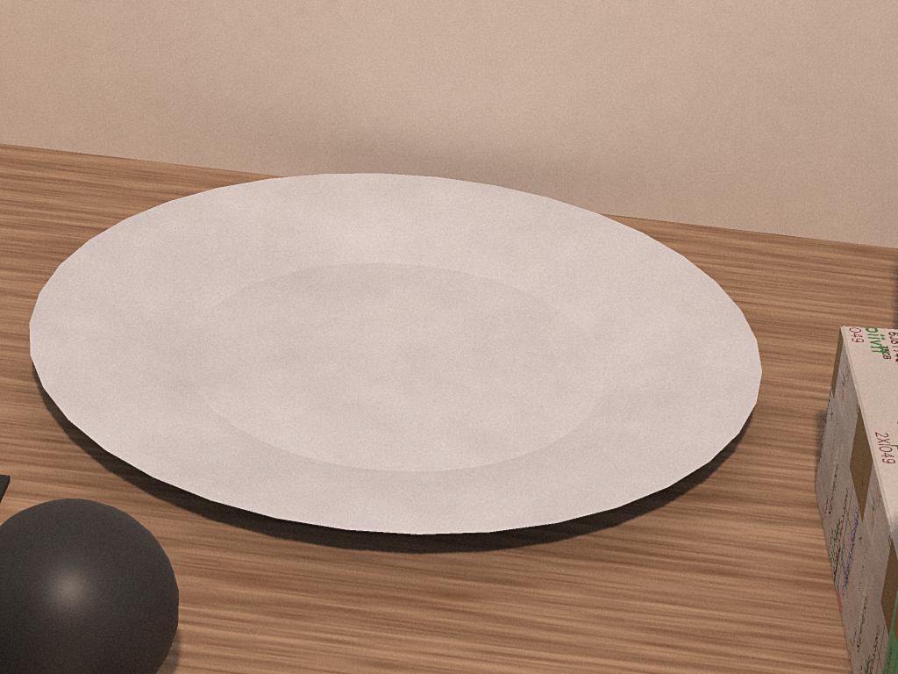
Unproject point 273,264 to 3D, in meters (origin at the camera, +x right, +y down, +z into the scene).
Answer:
(-0.066, -0.027, 0.968)

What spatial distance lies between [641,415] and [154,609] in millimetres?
229

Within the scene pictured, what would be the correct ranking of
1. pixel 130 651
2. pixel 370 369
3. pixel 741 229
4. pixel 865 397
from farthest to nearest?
pixel 741 229 → pixel 370 369 → pixel 865 397 → pixel 130 651

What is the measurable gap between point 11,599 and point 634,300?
32.3 centimetres

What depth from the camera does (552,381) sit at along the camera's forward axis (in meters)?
0.91

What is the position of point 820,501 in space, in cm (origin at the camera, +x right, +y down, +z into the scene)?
(12.2, 5.4, 85.2)

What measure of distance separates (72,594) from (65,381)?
17.9 cm

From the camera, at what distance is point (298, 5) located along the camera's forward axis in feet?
3.32

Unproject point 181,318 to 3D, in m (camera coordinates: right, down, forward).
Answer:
(-0.096, -0.007, 0.928)

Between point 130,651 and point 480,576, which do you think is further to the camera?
point 480,576

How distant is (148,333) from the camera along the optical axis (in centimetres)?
91.1

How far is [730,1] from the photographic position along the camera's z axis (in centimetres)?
98.7

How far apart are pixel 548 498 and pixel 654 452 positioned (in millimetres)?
48

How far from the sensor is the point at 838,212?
1.02m

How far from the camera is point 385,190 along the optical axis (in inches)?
39.80

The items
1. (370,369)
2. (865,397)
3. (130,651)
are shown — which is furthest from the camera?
(370,369)

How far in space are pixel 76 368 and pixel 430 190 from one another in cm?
19.3

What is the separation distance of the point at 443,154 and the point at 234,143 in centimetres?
8.5

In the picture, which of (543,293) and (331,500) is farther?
(543,293)

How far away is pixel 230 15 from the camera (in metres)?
1.02

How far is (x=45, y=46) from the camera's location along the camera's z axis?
103.5cm

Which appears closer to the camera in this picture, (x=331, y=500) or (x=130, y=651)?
(x=130, y=651)

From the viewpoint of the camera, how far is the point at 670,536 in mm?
835
